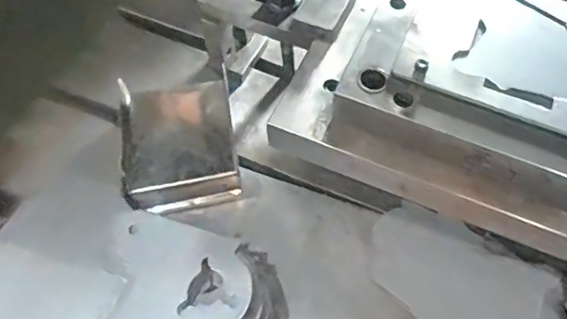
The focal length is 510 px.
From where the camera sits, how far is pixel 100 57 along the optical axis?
37.76 inches

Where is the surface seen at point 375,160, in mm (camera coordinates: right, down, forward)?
(93, 1, 508)

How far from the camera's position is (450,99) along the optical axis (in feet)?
1.552

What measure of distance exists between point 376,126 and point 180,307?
9.67 inches

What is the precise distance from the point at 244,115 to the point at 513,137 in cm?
37.0

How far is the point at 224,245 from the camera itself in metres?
0.512

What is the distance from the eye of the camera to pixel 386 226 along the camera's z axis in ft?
2.000

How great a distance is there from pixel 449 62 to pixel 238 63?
1.057 feet

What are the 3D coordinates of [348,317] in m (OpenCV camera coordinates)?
(0.073, 0.171, 0.570)

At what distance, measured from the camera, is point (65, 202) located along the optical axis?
2.056 ft

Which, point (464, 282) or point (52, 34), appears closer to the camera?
point (464, 282)

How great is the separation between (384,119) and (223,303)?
22.5cm

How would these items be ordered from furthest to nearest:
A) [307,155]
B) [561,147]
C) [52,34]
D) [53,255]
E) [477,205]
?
1. [52,34]
2. [53,255]
3. [307,155]
4. [477,205]
5. [561,147]

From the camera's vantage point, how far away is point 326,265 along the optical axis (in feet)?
1.986

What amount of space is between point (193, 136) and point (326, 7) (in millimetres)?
220

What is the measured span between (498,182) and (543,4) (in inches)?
8.51

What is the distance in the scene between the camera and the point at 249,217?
0.638 metres

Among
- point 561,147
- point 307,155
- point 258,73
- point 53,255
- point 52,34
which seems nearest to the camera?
point 561,147

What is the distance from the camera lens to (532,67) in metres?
0.484

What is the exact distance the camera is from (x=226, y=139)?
633mm

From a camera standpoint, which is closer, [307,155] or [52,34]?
[307,155]

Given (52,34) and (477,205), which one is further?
(52,34)

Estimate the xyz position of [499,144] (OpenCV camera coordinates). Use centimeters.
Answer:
(20.1, -1.4, 45.5)
